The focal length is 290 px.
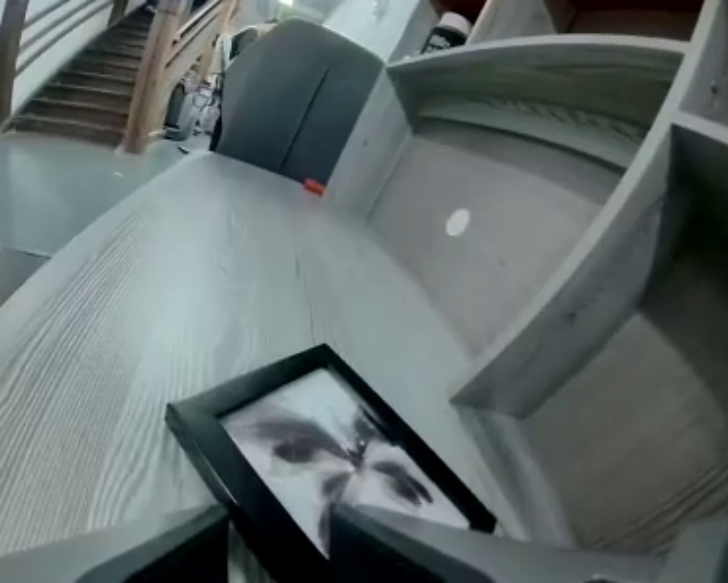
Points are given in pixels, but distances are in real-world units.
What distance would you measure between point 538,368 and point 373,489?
200 millimetres

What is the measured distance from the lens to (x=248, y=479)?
0.090 metres

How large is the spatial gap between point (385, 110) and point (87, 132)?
2706 mm

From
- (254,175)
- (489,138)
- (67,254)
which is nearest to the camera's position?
(67,254)

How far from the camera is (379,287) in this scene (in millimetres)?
388

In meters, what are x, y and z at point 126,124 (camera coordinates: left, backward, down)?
(1.796, -1.881, -1.518)

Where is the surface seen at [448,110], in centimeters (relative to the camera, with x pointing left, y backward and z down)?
(-18.3, -60.4, -36.6)

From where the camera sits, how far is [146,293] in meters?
0.159

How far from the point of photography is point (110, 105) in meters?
1.819

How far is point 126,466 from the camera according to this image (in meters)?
0.075

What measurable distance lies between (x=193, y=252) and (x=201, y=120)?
417.4 centimetres

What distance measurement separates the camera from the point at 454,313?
45.5 centimetres

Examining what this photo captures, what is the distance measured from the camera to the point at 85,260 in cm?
15.2

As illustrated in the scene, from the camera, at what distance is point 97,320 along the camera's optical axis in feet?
0.392

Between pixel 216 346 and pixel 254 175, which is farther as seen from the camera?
pixel 254 175

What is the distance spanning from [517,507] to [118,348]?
28.6cm

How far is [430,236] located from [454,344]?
0.258m

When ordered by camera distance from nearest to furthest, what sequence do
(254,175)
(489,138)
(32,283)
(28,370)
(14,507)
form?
1. (14,507)
2. (28,370)
3. (32,283)
4. (489,138)
5. (254,175)

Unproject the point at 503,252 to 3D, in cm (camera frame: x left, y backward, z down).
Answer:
(-19.3, -42.6, -5.8)

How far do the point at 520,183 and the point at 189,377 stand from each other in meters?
0.481

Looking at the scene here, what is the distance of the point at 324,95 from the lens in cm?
73.8

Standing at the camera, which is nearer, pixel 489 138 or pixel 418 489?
pixel 418 489

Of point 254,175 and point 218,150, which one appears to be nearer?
point 254,175
